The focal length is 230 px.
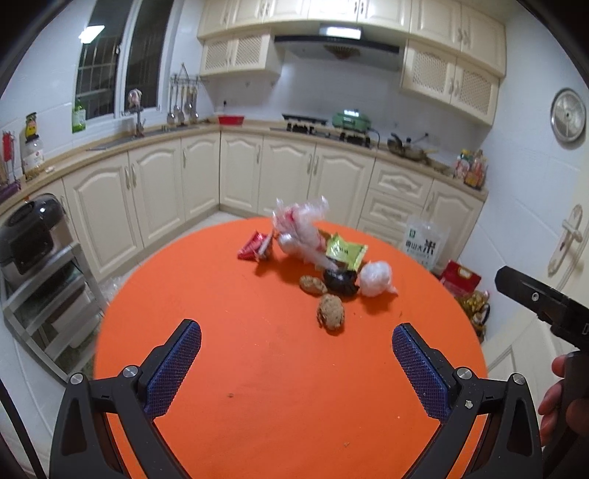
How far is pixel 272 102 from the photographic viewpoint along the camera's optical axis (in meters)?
2.094

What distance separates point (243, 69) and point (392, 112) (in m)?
1.493

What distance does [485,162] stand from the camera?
111.0cm

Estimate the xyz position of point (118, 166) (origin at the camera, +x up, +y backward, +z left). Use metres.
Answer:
(0.553, -1.053, 1.087)

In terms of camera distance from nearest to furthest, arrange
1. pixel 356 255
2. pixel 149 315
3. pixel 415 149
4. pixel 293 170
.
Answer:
pixel 149 315 → pixel 356 255 → pixel 415 149 → pixel 293 170

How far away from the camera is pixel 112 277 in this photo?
4.077 ft

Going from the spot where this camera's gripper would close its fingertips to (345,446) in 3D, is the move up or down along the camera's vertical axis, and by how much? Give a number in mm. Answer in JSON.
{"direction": "down", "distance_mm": 187}

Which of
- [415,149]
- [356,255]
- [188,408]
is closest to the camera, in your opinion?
[188,408]

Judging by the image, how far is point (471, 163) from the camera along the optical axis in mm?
1209

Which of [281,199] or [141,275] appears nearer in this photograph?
[141,275]

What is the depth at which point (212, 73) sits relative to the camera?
1.832 metres

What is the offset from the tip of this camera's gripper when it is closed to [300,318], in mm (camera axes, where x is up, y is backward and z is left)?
(-63, -233, -8)

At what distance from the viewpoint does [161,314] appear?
12.42 inches

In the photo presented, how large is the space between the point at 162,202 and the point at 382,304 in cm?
167.5

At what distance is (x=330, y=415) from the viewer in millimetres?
237

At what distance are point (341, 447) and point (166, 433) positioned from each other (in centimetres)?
20.2

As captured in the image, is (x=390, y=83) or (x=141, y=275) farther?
(x=390, y=83)

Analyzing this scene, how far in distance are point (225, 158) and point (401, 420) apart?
7.417 feet

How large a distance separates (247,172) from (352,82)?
4.317 feet

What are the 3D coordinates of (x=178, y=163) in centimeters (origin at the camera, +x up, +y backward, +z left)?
(70.5, -152.1, 88.9)

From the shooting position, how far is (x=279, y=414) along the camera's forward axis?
0.233 metres

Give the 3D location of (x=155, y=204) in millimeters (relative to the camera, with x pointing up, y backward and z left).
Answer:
(379, -1468, 1024)

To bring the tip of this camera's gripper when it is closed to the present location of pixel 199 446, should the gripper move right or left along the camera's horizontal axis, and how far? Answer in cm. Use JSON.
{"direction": "left", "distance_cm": 10.6}

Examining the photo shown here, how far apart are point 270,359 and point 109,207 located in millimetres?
1455

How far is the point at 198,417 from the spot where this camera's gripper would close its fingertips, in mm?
205

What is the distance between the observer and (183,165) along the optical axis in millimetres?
1572

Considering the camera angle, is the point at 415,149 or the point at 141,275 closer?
the point at 141,275
